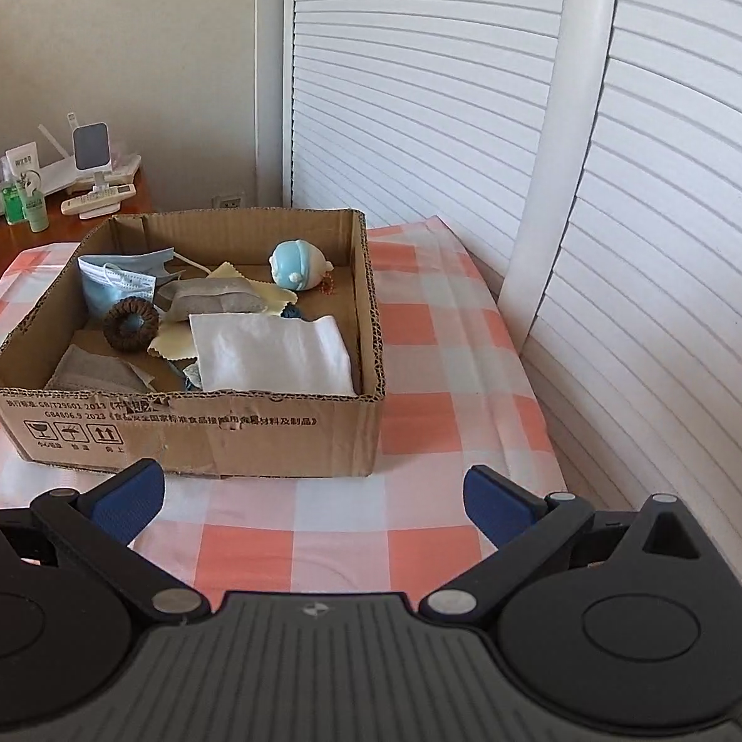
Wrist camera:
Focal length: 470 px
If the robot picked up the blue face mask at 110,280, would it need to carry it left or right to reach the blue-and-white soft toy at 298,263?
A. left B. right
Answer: B
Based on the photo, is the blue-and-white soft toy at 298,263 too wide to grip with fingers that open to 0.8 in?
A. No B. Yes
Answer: B
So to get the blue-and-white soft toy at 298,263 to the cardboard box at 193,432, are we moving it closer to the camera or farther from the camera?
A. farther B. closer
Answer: B
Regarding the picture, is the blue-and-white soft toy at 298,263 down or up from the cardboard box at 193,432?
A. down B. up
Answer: B
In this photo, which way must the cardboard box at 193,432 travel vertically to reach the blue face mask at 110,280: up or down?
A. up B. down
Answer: A
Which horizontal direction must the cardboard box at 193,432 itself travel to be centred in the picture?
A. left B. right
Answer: B
